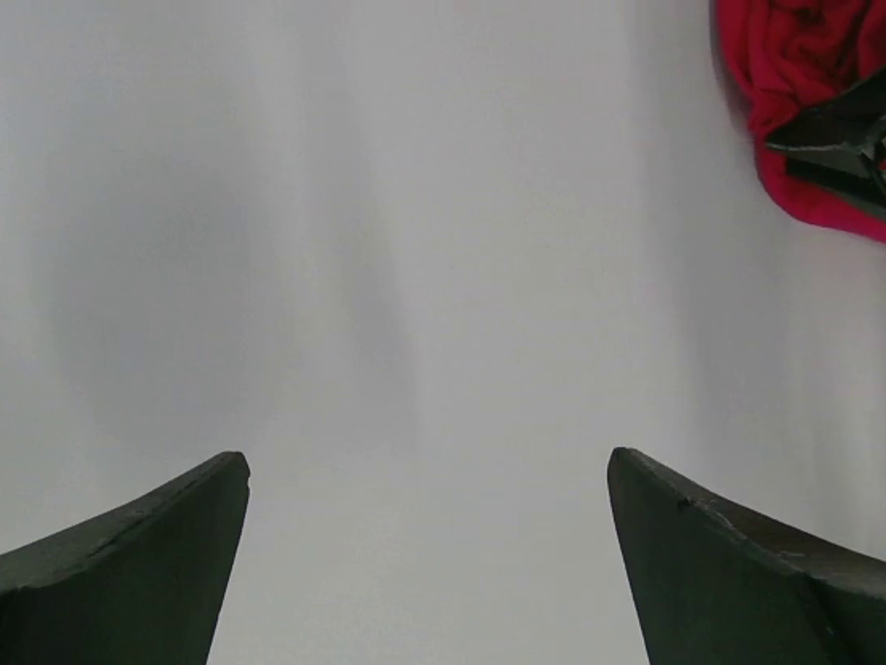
Can you confirm the cloth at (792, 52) lies to the right of the end effector? (yes/no)
=> Yes.
What's the distance to the cloth from the camera position in cm?
=> Roughly 35.1 centimeters.
